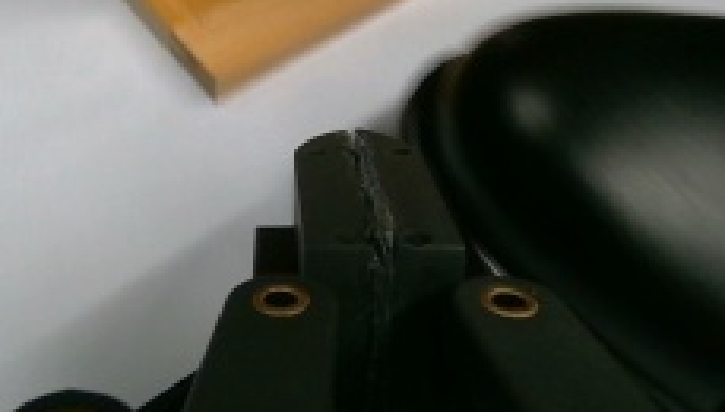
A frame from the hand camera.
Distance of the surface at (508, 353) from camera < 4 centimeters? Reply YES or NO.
NO
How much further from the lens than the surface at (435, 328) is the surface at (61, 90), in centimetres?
approx. 8.5 centimeters
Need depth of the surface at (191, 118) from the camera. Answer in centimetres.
approx. 16.7 centimeters
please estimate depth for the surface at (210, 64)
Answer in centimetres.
approx. 16.4 centimeters
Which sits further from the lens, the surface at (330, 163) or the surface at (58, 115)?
the surface at (58, 115)
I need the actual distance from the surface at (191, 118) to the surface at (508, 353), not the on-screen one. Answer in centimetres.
approx. 12.0 centimeters
